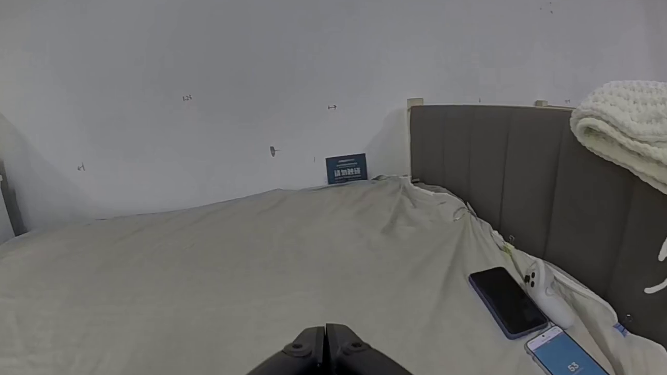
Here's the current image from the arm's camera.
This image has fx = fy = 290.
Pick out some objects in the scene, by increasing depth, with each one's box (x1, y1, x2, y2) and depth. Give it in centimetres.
smartphone: [468, 267, 550, 340], 38.1 cm
dark blue sign: [326, 153, 368, 184], 128.7 cm

